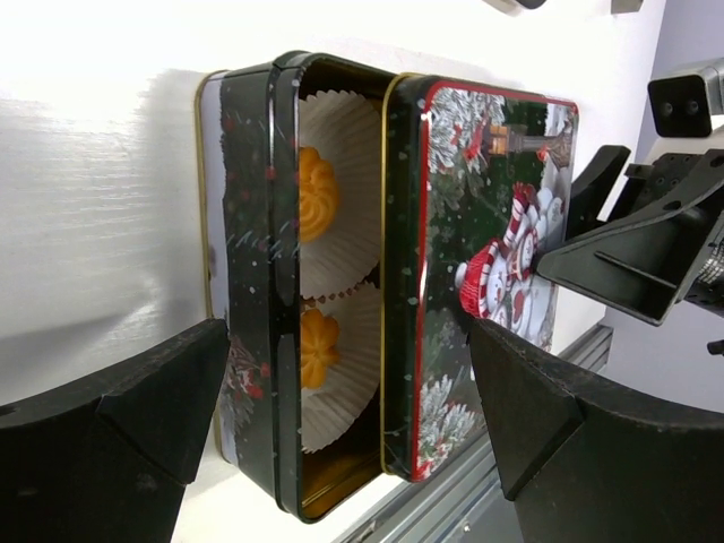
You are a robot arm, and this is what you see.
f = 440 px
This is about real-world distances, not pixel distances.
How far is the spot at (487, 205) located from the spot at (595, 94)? 36.8 cm
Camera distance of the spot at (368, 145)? 19.3 cm
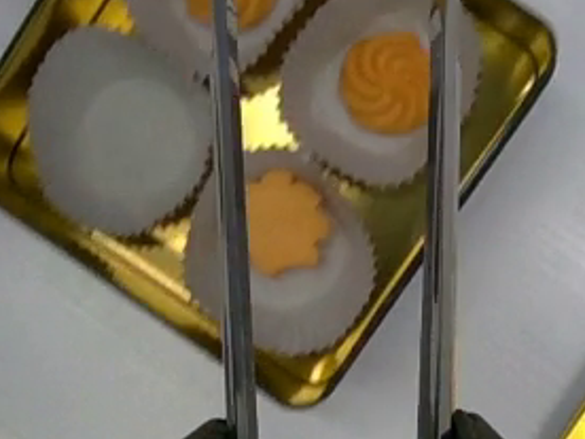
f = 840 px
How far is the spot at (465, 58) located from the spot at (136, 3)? 13.0 cm
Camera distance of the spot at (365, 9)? 34.2 cm
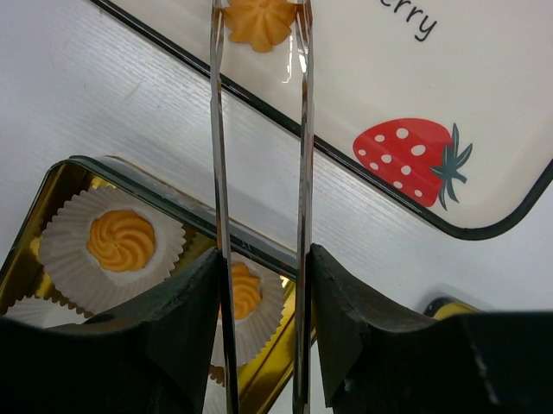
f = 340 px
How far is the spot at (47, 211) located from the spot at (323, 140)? 16.6 cm
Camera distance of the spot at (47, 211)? 18.2 cm
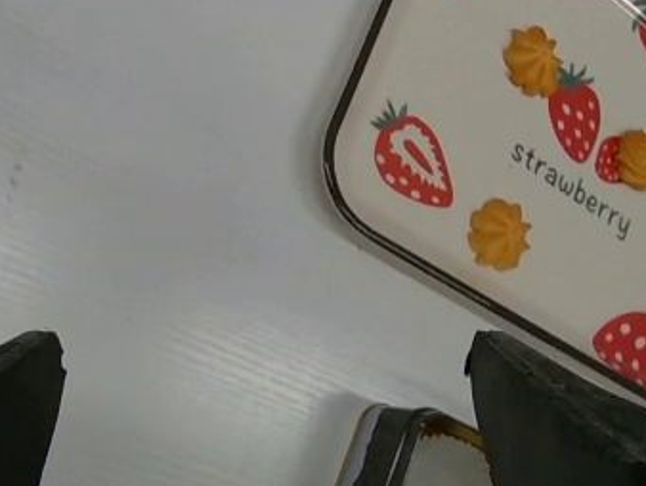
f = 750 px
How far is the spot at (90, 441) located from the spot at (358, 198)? 18.7 cm
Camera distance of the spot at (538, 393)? 11.3 cm
